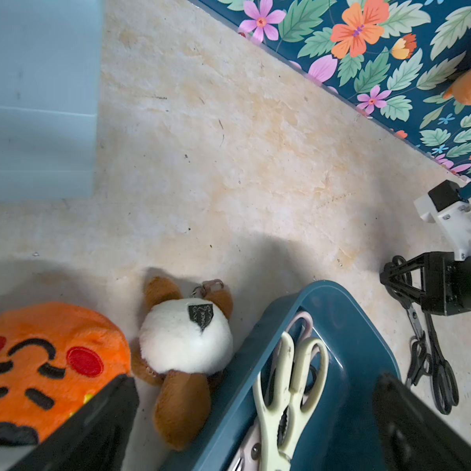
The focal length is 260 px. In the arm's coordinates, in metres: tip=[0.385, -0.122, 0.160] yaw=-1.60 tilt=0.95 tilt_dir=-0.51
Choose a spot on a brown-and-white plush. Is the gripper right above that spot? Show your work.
Brown-and-white plush: at (181, 358)
Where the gripper would land: (174, 363)
Gap right in the image ≈ 0.004 m
Gap up in the image ≈ 0.002 m
Image right, in the arm's axes = (cos(yaw), sin(yaw)) = (cos(-1.60), sin(-1.60)) = (-0.029, -1.000)
Image up, in the arm's axes = (-sin(yaw), cos(yaw)) = (1.000, -0.029)
Move = gap right × image right + gap up × image up = 0.004 × (-0.029, -1.000) + 0.002 × (1.000, -0.029) = (0.002, -0.004) m
Target = tip + move = (0.385, -0.122) + (0.002, -0.004) = (0.387, -0.126) m
Length of the move = √(0.002² + (-0.004)²) = 0.004 m
Lined up (within 0.02 m)? 0.004 < 0.02, so yes
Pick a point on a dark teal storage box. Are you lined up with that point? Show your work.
Dark teal storage box: at (338, 444)
Where the gripper would land: (174, 363)
Gap right in the image ≈ 0.175 m
Gap up in the image ≈ -0.079 m
Image right, in the arm's axes = (cos(yaw), sin(yaw)) = (cos(-1.60), sin(-1.60)) = (-0.029, -1.000)
Image up, in the arm's axes = (-sin(yaw), cos(yaw)) = (1.000, -0.029)
Move = gap right × image right + gap up × image up = 0.175 × (-0.029, -1.000) + (-0.079) × (1.000, -0.029) = (-0.084, -0.173) m
Target = tip + move = (0.385, -0.122) + (-0.084, -0.173) = (0.301, -0.295) m
Length of the move = √((-0.084)² + (-0.173)²) = 0.192 m
Lined up (within 0.02 m)? 0.192 ≥ 0.02, so no
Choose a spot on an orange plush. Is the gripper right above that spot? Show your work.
Orange plush: at (42, 357)
Where the gripper would land: (174, 363)
Gap right in the image ≈ -0.072 m
Gap up in the image ≈ 0.007 m
Image right, in the arm's axes = (cos(yaw), sin(yaw)) = (cos(-1.60), sin(-1.60)) = (-0.029, -1.000)
Image up, in the arm's axes = (-sin(yaw), cos(yaw)) = (1.000, -0.029)
Move = gap right × image right + gap up × image up = -0.072 × (-0.029, -1.000) + 0.007 × (1.000, -0.029) = (0.009, 0.072) m
Target = tip + move = (0.385, -0.122) + (0.009, 0.072) = (0.394, -0.050) m
Length of the move = √(0.009² + 0.072²) = 0.073 m
Lined up (within 0.02 m)? 0.073 ≥ 0.02, so no
